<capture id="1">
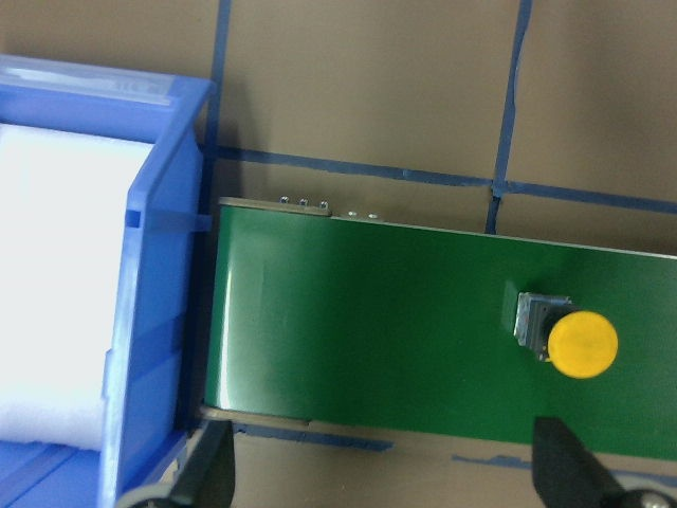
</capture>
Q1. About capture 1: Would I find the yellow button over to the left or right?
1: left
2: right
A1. 2

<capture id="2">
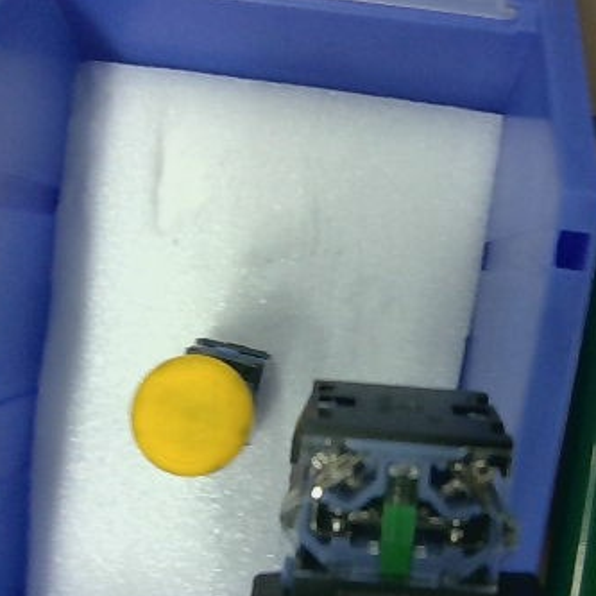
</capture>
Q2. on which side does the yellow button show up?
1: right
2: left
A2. 2

